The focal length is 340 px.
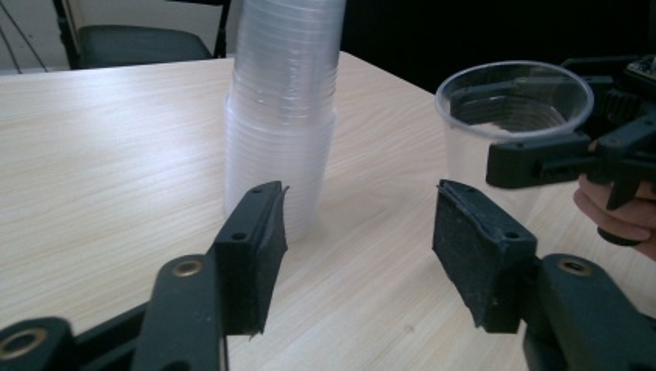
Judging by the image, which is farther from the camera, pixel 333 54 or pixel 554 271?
pixel 333 54

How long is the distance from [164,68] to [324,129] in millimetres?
342

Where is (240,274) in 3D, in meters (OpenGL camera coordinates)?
(-0.019, -0.019, -0.072)

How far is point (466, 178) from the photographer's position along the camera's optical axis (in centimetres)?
17.8

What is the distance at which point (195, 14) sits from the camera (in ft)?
4.50

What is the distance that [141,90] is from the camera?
0.38m

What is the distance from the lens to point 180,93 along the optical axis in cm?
39.4

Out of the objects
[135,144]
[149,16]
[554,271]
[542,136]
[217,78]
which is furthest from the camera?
[149,16]

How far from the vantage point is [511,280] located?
70 mm

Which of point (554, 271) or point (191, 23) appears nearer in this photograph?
point (554, 271)

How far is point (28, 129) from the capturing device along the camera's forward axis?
0.29m

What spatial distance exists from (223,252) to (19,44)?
1503 millimetres

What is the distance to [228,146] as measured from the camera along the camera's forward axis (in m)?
0.21

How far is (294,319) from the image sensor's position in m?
0.20

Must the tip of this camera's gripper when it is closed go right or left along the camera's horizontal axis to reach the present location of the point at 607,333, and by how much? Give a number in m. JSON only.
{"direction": "right", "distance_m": 0.031}

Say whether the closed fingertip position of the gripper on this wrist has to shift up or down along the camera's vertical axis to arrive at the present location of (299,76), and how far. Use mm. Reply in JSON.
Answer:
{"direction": "up", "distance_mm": 65}

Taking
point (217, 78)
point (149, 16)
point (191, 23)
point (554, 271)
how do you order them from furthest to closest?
point (191, 23) > point (149, 16) > point (217, 78) > point (554, 271)

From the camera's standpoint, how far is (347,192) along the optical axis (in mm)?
307

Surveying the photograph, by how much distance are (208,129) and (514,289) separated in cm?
33.0

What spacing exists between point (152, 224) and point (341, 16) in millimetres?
185

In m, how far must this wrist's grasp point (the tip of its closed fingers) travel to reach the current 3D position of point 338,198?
0.18

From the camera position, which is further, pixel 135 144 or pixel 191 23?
pixel 191 23

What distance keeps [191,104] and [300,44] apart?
10.11 inches

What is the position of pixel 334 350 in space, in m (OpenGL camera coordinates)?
(0.004, -0.094, -0.191)

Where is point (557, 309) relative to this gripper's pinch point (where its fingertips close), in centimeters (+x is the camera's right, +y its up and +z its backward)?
(2.9, -1.4, 5.7)

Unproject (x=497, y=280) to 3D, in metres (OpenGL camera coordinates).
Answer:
(0.036, -0.020, -0.070)

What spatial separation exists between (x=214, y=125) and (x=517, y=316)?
1.100ft
